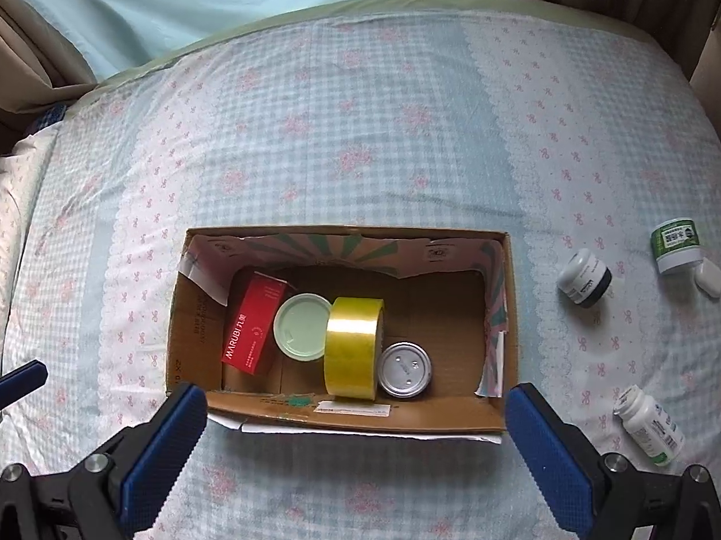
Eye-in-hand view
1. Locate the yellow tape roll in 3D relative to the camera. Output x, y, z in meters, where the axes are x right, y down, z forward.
[0.000, 0.032, 0.291]
